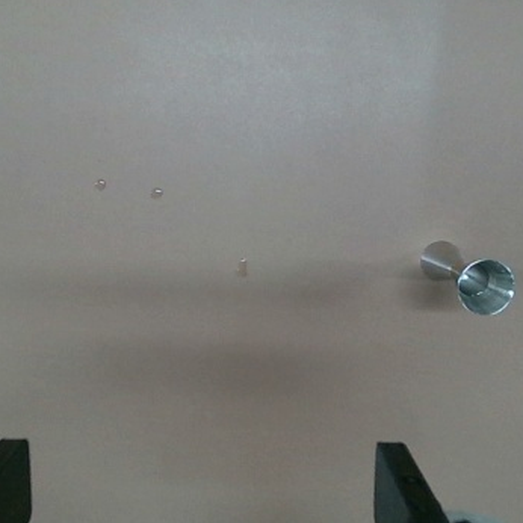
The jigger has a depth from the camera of 0.519 metres.
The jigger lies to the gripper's right.
